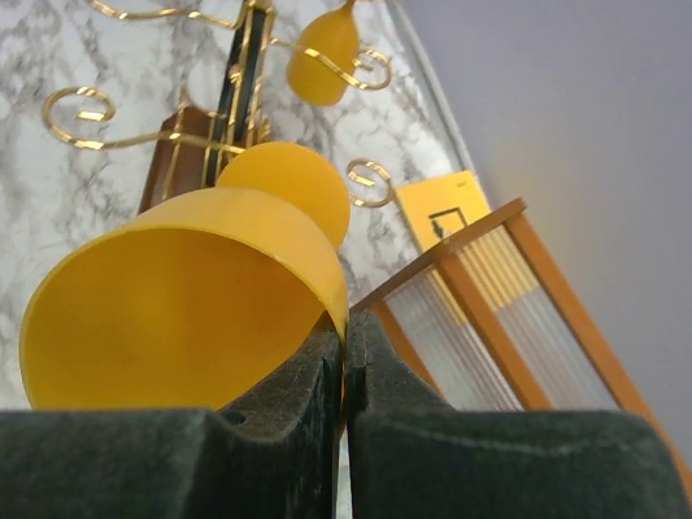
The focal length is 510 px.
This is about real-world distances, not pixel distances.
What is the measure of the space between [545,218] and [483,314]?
40.3 cm

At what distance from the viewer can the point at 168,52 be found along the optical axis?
0.70 m

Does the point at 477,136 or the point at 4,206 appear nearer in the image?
the point at 4,206

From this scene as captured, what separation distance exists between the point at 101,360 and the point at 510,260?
33.4 centimetres

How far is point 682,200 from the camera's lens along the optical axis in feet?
1.79

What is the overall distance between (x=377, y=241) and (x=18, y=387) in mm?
444

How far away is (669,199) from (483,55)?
36.2cm

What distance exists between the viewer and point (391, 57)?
0.85 metres

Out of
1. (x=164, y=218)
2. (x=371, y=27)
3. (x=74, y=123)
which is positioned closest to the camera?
(x=164, y=218)

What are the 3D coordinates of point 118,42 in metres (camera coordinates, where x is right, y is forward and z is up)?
(-0.300, 0.685, 0.288)

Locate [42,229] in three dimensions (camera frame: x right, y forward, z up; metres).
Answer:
(-0.332, 0.572, 0.033)

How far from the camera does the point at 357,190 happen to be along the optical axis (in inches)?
28.98

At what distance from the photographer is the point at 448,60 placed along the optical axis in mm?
844

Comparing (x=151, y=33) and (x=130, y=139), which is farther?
(x=151, y=33)

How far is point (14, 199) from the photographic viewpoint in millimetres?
574

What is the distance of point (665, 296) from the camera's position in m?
0.58

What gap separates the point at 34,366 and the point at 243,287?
2.85 inches

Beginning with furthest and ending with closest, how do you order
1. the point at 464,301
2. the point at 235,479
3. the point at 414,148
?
the point at 414,148 > the point at 464,301 > the point at 235,479

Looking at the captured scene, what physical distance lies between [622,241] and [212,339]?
58.9cm

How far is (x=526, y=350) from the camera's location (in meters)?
0.39

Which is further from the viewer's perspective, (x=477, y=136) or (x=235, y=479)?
(x=477, y=136)

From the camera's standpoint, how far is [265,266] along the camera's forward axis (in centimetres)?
18.8

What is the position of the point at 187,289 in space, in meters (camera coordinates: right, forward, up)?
(-0.055, 0.180, -0.011)
